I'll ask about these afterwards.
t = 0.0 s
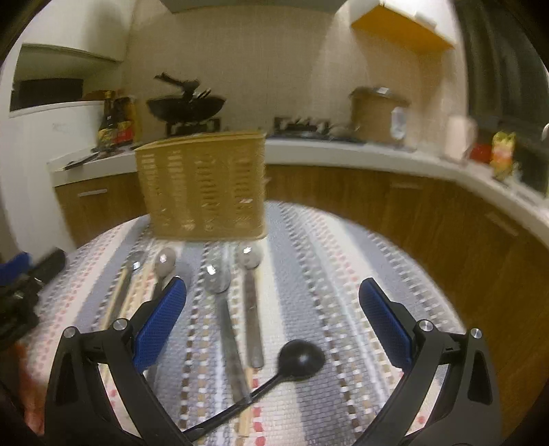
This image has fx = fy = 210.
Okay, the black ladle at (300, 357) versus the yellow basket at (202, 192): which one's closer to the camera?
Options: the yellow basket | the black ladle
the black ladle
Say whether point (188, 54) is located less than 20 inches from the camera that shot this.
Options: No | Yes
No
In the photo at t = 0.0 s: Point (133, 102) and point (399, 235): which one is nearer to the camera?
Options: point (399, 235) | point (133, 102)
point (399, 235)
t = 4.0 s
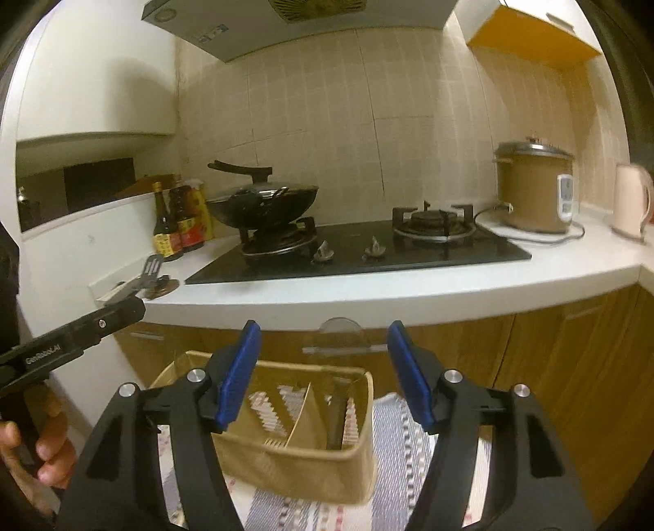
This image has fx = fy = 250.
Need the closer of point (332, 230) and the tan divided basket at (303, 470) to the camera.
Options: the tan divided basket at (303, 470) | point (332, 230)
the tan divided basket at (303, 470)
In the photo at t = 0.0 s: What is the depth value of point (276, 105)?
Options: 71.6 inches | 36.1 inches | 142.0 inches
36.1 inches
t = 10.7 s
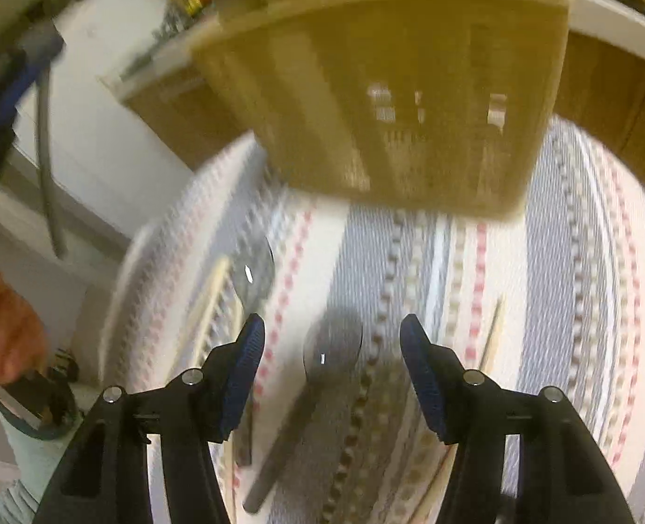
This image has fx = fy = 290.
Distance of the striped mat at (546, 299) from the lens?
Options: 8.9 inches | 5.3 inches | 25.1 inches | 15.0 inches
5.3 inches
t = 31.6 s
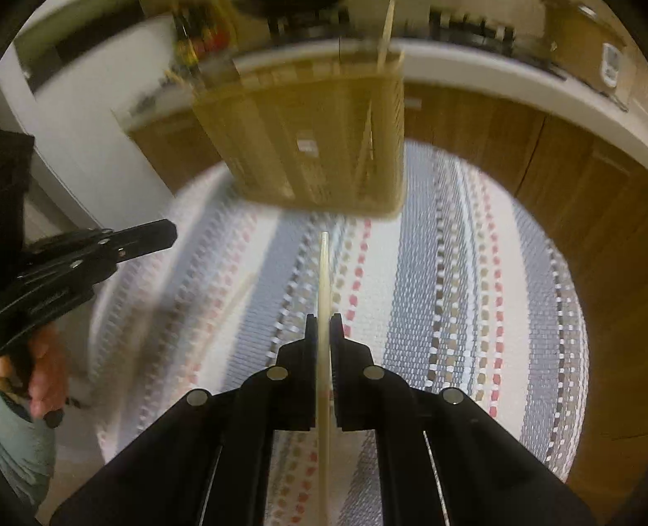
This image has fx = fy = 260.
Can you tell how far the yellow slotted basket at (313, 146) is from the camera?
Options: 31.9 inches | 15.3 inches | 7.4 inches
7.4 inches
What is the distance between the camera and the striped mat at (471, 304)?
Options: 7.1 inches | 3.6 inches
7.1 inches
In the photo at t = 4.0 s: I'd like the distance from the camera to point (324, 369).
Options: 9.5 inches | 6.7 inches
6.7 inches
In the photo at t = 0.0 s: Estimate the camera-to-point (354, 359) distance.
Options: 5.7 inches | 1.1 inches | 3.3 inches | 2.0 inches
5.7 inches
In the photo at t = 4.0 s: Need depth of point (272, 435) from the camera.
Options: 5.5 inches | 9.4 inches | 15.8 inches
9.4 inches
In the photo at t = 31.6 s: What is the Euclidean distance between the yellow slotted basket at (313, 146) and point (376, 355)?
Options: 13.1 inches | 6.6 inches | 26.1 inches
6.6 inches
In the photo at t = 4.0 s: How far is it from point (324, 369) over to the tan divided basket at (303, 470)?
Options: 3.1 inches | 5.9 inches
3.1 inches
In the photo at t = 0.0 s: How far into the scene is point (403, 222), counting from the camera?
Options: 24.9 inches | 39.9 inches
24.9 inches
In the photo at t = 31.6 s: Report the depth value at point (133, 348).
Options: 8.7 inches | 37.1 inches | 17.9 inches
8.7 inches
